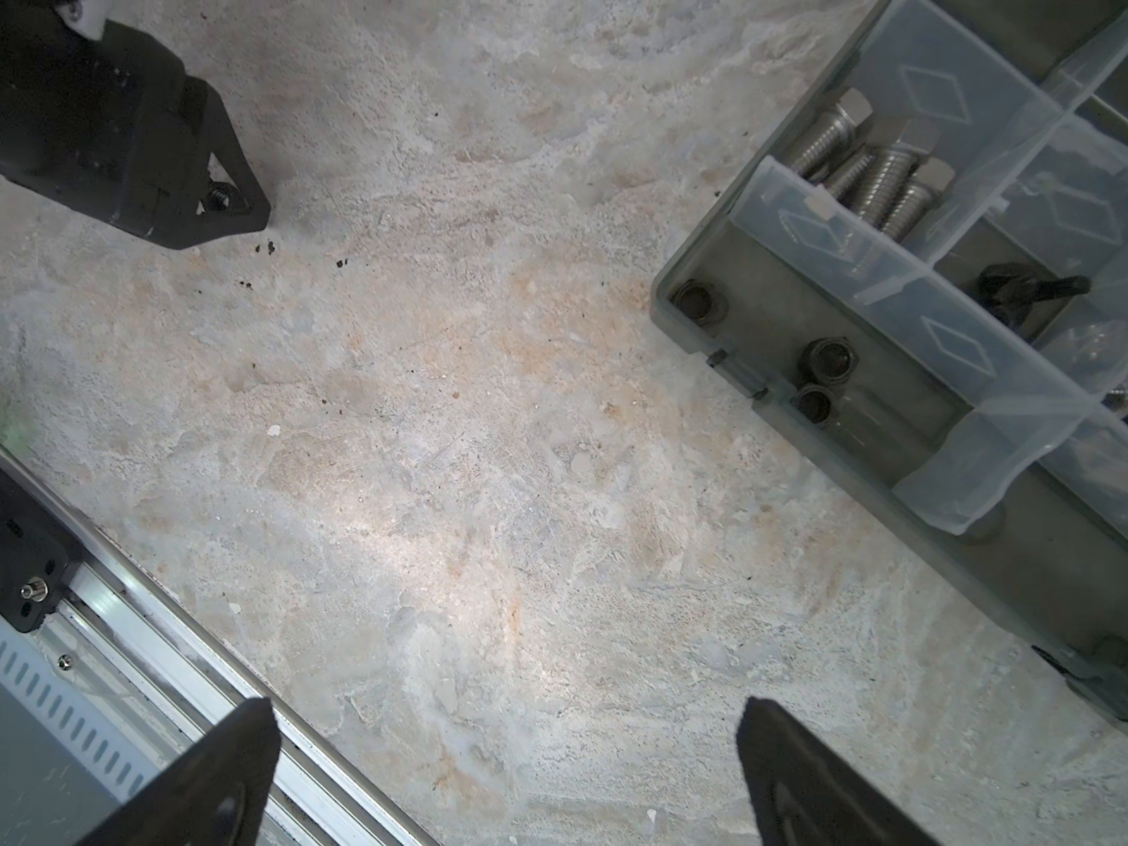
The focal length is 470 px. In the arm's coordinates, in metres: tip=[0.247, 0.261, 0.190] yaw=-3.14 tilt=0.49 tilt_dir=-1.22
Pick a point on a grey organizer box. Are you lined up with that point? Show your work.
Grey organizer box: at (972, 438)
Where the gripper would land: (556, 546)
Offset right in the picture ≈ 0.185 m
Offset up in the picture ≈ 0.056 m
Picture right, in the arm's axes = (cos(yaw), sin(yaw)) = (cos(-3.14), sin(-3.14)) = (-1.000, -0.002)
Picture up, in the arm's axes = (-sin(yaw), cos(yaw)) = (0.002, -1.000)
Move = offset right × picture right + offset up × picture up = 0.185 × (-1.000, -0.002) + 0.056 × (0.002, -1.000) = (-0.185, -0.056) m
New position = tip + move = (0.247, 0.261) + (-0.185, -0.056) = (0.062, 0.205) m
Distance to move = √((-0.185)² + (-0.056)²) = 0.193 m
Lined up (within 0.02 m)? 0.193 ≥ 0.02, so no
